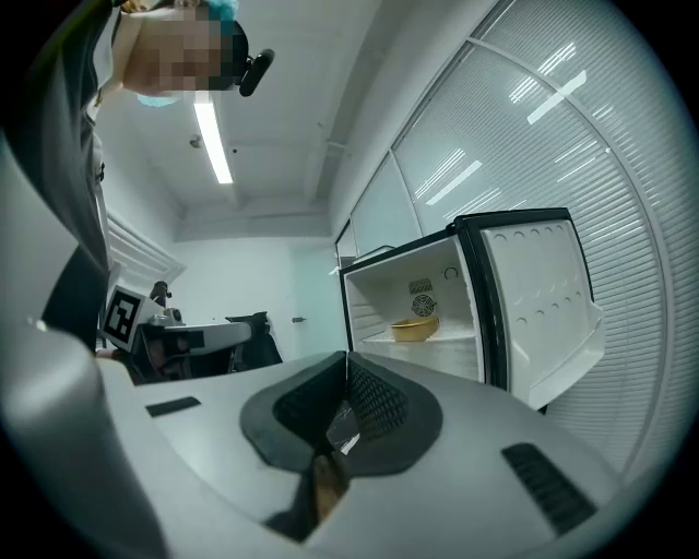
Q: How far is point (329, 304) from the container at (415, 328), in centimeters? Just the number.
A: 243.9
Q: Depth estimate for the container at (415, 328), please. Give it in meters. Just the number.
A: 0.418
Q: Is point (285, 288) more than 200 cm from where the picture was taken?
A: Yes.
